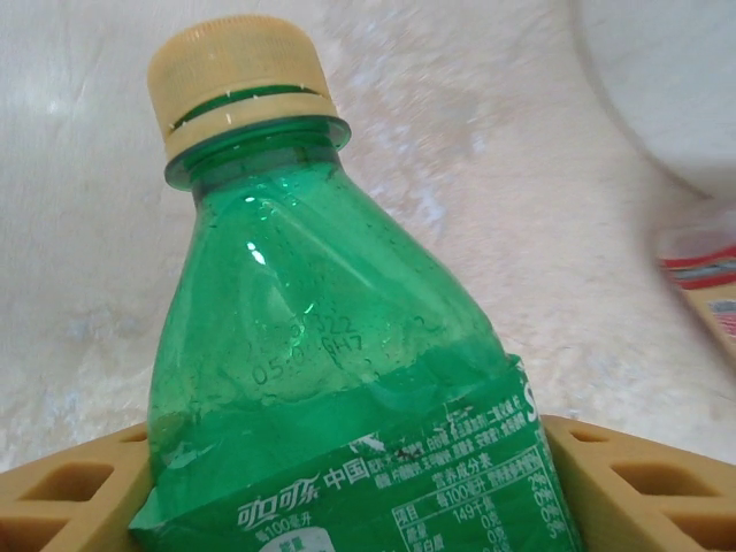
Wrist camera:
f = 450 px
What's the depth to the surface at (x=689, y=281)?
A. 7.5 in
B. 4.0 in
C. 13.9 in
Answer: A
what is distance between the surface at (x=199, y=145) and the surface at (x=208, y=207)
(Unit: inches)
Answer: 0.4 in
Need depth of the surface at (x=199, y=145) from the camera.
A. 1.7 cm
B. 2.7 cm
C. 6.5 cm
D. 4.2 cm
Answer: C
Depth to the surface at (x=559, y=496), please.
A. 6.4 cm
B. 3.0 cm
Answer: A
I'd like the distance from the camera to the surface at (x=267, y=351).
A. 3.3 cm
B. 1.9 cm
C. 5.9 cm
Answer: C
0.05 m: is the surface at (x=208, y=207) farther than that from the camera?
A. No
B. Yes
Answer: B
